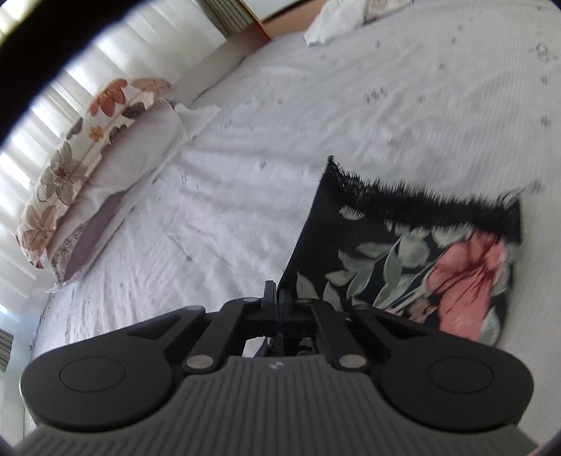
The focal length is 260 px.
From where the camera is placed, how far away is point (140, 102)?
61.6 cm

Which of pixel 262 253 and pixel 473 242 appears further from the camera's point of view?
pixel 262 253

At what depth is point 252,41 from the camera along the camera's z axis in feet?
3.80

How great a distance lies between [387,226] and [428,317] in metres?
0.07

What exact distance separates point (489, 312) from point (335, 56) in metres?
0.53

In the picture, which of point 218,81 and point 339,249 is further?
point 218,81

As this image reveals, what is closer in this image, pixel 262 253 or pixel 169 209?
pixel 262 253

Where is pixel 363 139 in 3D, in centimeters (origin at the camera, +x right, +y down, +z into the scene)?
(9.6, -9.2, 26.8)

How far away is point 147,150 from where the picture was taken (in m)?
0.69

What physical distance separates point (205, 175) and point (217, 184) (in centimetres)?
7.1

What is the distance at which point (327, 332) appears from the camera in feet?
0.24

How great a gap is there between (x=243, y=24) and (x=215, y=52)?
8.04 inches

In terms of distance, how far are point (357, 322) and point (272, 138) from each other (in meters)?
0.36

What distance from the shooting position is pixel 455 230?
0.497 ft

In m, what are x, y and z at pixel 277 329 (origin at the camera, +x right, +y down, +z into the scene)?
(0.001, 0.040, 0.092)

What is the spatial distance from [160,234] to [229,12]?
1195mm

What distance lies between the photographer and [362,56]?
0.39m

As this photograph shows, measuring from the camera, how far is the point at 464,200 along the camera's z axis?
160 millimetres

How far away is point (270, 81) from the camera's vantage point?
600mm

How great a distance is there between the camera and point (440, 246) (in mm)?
153

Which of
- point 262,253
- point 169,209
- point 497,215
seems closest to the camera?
point 497,215

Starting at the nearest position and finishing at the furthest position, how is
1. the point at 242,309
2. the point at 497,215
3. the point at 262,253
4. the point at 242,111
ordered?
the point at 242,309 → the point at 497,215 → the point at 262,253 → the point at 242,111

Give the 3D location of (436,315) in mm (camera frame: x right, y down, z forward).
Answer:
(98, 57, 132)
